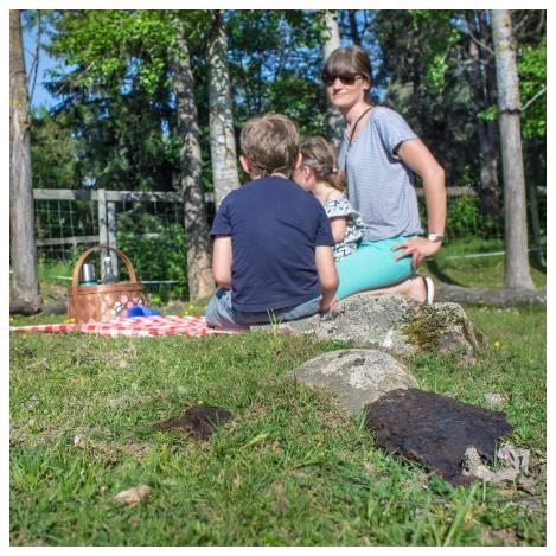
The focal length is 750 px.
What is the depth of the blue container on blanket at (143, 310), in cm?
660.5
